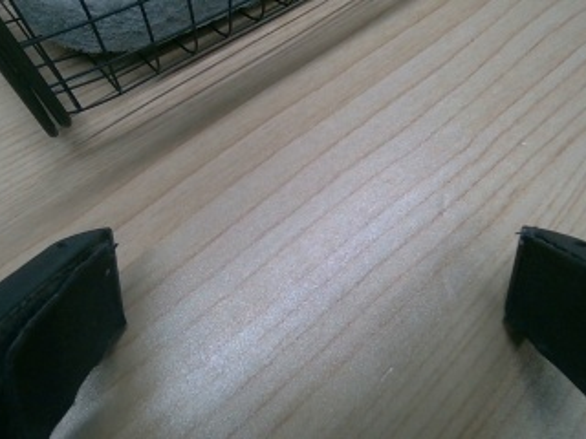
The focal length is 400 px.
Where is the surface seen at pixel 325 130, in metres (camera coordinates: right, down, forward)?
(0.010, -0.027, 0.122)

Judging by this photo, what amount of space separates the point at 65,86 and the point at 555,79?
15.4 cm

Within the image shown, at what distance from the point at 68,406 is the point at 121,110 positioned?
0.089 metres

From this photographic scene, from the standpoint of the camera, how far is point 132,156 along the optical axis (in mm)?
116

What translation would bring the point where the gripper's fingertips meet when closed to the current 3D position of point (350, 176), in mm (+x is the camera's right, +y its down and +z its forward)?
(13, -20, 1)

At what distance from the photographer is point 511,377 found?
92mm

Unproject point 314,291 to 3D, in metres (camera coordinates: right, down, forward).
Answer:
(0.005, 0.018, 0.099)

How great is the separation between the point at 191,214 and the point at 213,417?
51 millimetres

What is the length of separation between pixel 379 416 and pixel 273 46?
0.118 m

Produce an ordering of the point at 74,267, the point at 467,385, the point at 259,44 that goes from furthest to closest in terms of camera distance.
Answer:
the point at 259,44 → the point at 467,385 → the point at 74,267

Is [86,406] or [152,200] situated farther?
[152,200]

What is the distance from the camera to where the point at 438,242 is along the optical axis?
0.107 m

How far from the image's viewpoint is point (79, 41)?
126 mm

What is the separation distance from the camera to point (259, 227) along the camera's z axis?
0.107 m

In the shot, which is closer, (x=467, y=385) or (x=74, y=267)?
(x=74, y=267)

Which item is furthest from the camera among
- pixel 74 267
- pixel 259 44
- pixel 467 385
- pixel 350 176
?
pixel 259 44

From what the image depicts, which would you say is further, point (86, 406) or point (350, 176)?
point (350, 176)

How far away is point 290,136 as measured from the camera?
12.1 centimetres

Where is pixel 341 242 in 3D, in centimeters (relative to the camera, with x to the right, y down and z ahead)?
(1.3, 0.6, 10.6)

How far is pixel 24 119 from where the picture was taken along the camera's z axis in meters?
0.121

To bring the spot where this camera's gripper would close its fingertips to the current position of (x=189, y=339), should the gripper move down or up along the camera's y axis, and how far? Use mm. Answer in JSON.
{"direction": "down", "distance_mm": 21}

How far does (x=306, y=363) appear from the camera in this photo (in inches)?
3.61

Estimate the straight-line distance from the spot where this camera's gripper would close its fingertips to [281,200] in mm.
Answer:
15

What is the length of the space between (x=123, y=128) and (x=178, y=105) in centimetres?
1.9

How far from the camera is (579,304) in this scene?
0.237 ft

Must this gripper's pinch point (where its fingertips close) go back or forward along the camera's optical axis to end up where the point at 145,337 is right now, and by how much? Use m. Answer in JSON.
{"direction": "back", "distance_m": 0.021}
